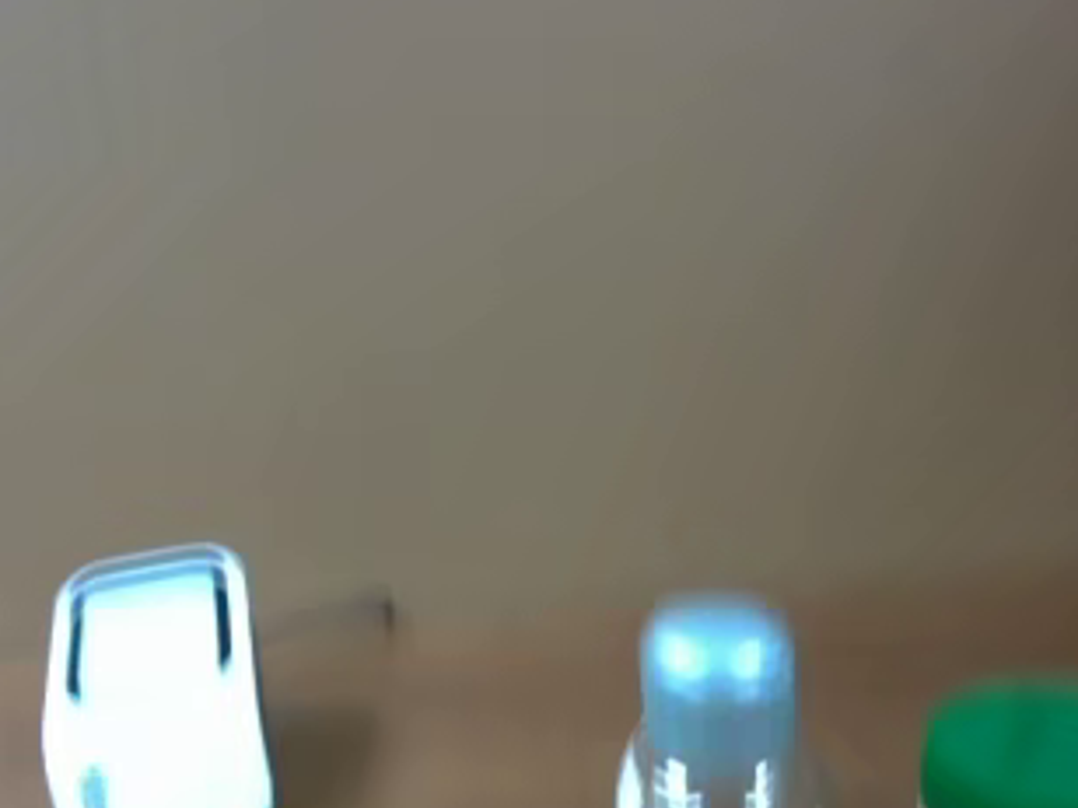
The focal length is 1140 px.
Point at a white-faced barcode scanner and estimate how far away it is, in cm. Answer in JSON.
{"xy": [155, 739], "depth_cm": 45.3}
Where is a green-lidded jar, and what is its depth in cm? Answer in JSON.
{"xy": [1055, 764], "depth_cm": 29.8}
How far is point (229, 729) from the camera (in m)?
0.458
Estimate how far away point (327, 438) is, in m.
0.617
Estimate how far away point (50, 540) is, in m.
0.659
